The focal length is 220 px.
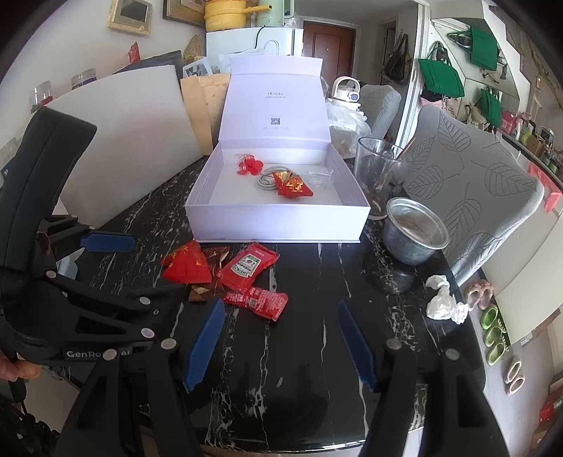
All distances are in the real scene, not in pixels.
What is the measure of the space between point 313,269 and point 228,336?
0.122m

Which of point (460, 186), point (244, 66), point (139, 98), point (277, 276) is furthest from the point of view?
point (244, 66)

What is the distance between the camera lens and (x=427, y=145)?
1.471ft

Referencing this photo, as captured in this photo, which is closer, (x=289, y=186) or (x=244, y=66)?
(x=289, y=186)

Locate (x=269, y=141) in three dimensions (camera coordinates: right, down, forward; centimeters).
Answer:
(-2.1, -19.8, 39.0)

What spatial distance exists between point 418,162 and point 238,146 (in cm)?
47.7

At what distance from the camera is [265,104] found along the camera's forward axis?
39.6 centimetres

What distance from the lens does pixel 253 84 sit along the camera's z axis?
407mm

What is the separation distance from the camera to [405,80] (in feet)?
4.538

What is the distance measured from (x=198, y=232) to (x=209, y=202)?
86 mm

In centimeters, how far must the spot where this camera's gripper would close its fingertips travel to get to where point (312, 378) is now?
9.5

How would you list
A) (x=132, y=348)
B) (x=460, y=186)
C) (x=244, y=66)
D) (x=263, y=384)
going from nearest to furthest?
(x=132, y=348) < (x=263, y=384) < (x=460, y=186) < (x=244, y=66)

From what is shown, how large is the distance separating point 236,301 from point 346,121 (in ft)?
1.385

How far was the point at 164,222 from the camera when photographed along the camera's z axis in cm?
29.7

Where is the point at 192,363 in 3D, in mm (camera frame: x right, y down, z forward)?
(-33, 46, 68)

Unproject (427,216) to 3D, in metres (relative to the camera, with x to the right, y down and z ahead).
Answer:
(0.217, -0.040, 0.263)

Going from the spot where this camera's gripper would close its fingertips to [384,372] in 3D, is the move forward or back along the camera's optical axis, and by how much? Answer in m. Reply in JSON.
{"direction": "back", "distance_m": 0.068}

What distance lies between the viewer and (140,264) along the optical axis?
0.787 feet

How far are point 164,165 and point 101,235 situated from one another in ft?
0.931

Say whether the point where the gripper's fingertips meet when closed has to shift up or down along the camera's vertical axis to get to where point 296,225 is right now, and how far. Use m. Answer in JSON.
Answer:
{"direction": "up", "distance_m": 0.057}

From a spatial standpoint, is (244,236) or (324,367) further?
(244,236)

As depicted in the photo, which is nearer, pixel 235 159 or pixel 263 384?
pixel 263 384

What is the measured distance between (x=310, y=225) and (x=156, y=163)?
32.0 centimetres

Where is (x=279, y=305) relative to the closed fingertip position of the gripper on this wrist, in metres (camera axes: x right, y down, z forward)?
(-0.002, 0.024, 0.076)

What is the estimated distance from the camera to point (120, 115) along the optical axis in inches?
9.60

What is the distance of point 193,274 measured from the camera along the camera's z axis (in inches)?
8.16

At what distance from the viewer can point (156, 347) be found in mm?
68
